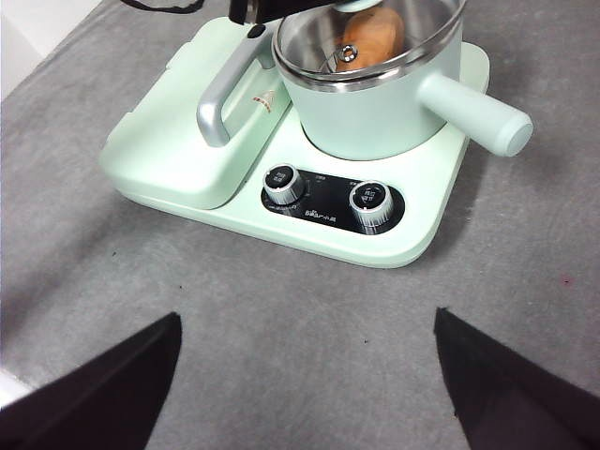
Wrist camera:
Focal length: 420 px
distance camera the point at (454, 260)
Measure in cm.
36.4 cm

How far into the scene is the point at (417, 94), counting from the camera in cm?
32.1 cm

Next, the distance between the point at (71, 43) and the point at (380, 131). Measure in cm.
76.6 cm

